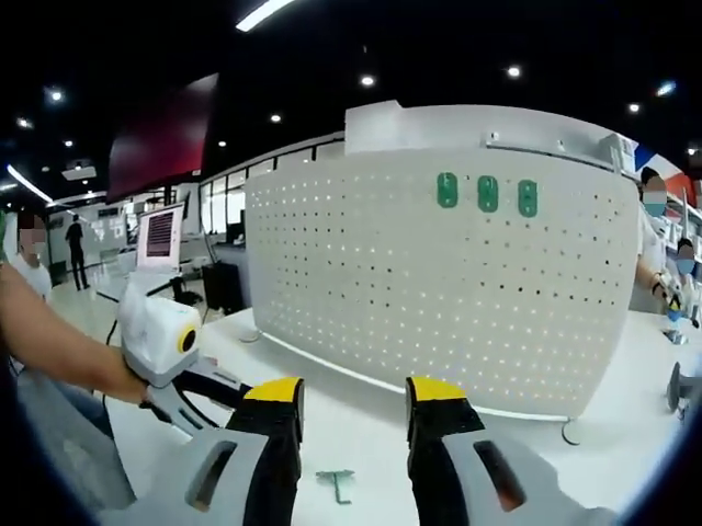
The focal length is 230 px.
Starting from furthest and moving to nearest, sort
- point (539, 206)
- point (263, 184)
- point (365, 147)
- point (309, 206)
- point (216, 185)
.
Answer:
point (216, 185), point (365, 147), point (263, 184), point (309, 206), point (539, 206)

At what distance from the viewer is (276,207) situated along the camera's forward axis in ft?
1.362

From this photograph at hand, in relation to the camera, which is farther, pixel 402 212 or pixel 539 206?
pixel 402 212

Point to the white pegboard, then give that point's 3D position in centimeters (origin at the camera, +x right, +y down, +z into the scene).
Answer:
(438,296), at (11.0, 3.3, 29.1)

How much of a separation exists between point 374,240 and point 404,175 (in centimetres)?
9.9

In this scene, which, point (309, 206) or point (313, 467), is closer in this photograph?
point (313, 467)

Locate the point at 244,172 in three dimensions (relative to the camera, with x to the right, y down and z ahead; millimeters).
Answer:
(-2626, -2349, 4709)

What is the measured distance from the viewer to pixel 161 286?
531 millimetres

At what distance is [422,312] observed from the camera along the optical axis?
306 mm

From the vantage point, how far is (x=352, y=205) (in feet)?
1.085

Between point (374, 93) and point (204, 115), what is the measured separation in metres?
2.906

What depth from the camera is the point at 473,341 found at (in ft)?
0.898

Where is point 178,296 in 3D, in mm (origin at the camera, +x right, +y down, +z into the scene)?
(-693, 99, 716)

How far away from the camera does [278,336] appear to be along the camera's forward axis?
49.1 centimetres

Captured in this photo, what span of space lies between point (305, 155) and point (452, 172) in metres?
4.230

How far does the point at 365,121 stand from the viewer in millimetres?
2477

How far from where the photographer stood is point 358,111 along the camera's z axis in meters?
2.492

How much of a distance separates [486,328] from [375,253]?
18.5 centimetres
